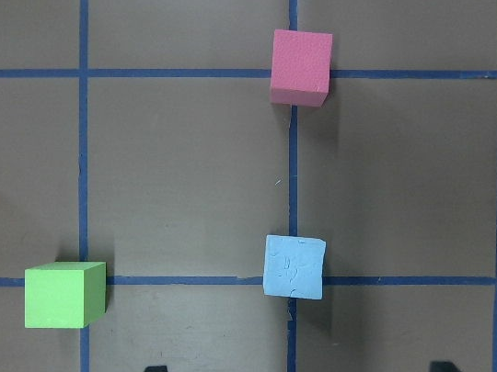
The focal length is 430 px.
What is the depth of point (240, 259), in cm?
49.4
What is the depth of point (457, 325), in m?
0.496
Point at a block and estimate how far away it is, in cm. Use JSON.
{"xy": [300, 72], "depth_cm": 42.9}
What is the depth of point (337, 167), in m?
0.492
